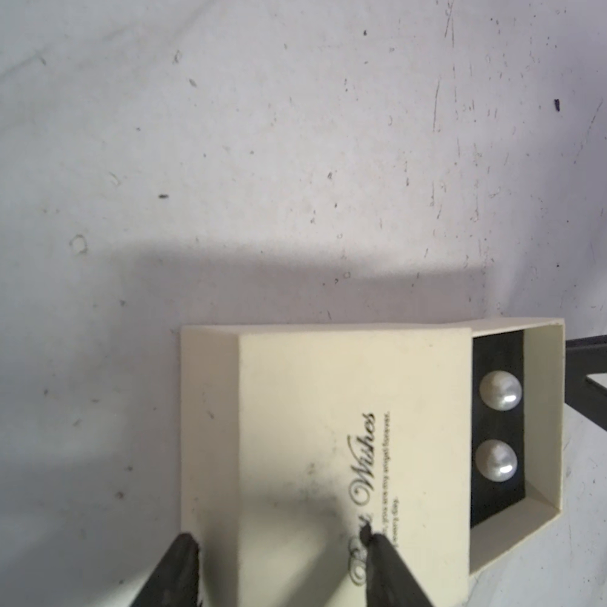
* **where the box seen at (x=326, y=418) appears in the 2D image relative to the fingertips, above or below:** above
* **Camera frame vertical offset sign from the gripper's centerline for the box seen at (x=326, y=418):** up
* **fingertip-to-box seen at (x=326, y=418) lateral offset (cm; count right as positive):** 0.9
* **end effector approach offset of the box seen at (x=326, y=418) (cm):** 1.3
